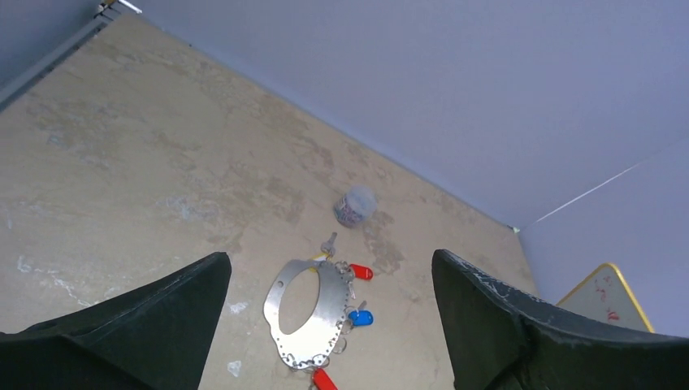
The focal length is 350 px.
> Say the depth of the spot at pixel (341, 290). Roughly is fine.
54 cm
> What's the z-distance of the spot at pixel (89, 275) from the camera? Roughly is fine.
36 cm
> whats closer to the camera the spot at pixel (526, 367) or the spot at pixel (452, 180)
the spot at pixel (526, 367)
